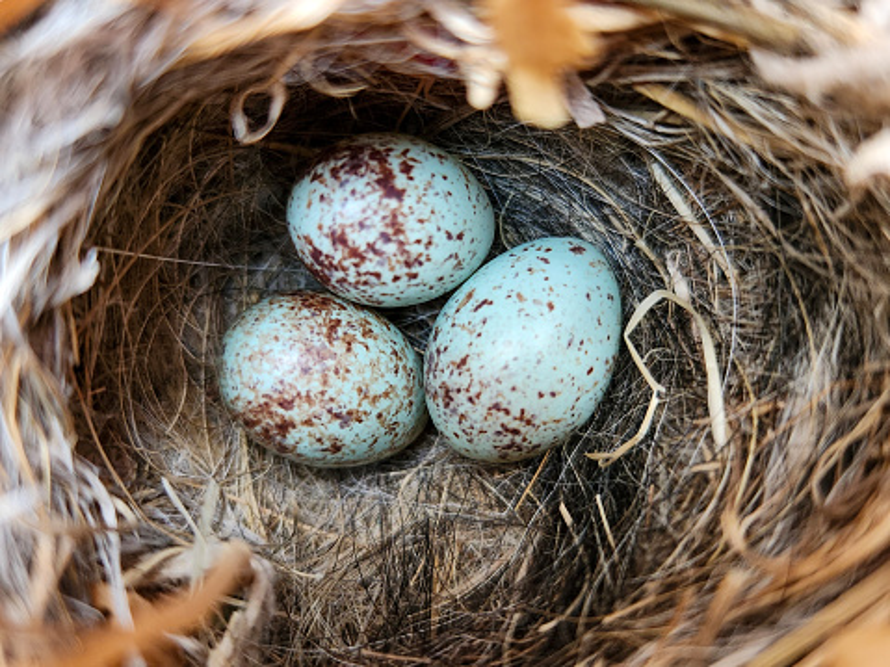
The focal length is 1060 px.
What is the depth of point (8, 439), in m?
0.073
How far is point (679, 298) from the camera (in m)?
0.086
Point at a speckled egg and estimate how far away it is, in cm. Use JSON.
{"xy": [524, 350], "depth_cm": 8.3}
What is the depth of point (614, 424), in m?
0.089
